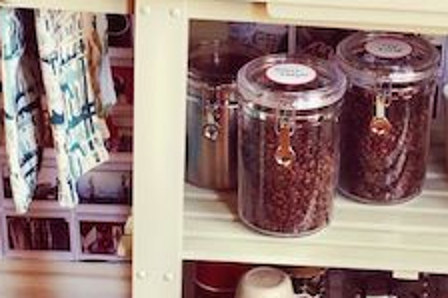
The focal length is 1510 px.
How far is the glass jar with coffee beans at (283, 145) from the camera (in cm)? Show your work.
Endpoints: (292, 54), (280, 235)
Actual size ~ 23.2 cm
Apparent size = sqrt((292 - 280)**2 + (235 - 54)**2) = 181 px
Depth = focal length * actual size / apparent size = 1510 * 23.2 / 181 = 193.5 cm
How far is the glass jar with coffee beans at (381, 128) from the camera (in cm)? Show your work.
Endpoints: (388, 32), (383, 204)
Actual size ~ 22.9 cm
Apparent size = sqrt((388 - 383)**2 + (204 - 32)**2) = 172 px
Depth = focal length * actual size / apparent size = 1510 * 22.9 / 172 = 201.0 cm
